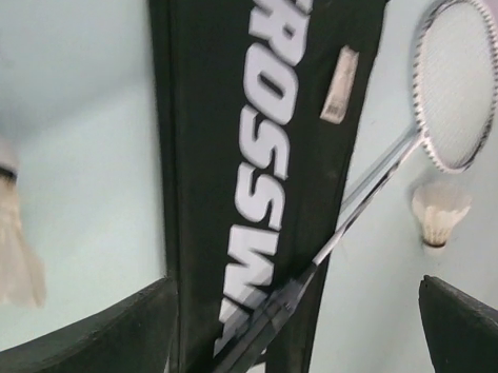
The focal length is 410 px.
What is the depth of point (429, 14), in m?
0.462
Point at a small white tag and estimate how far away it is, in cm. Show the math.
Location: (335, 106)
Edge pixels: (330, 121), (353, 51)
Size in pixels = sqrt((353 - 330)**2 + (121 - 51)**2) = 74 px
True size ~ 6.4 cm
Depth = focal length * true size / size in pixels = 410 * 6.4 / 74 = 35.5 cm
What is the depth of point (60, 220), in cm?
23.4
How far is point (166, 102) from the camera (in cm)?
25.8
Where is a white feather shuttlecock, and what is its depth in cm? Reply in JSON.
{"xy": [2, 272], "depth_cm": 17.5}
